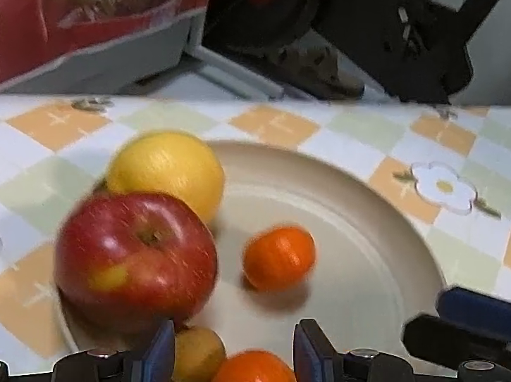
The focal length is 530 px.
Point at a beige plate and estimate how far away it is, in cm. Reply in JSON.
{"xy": [376, 224], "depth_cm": 30.0}
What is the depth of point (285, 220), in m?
0.30
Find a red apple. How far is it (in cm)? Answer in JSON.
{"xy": [137, 262], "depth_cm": 19.6}
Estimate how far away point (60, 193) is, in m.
0.30
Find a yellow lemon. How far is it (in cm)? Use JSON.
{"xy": [168, 174], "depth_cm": 24.6}
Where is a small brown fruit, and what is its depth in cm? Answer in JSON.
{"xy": [198, 355], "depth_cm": 20.7}
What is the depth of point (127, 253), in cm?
19.7
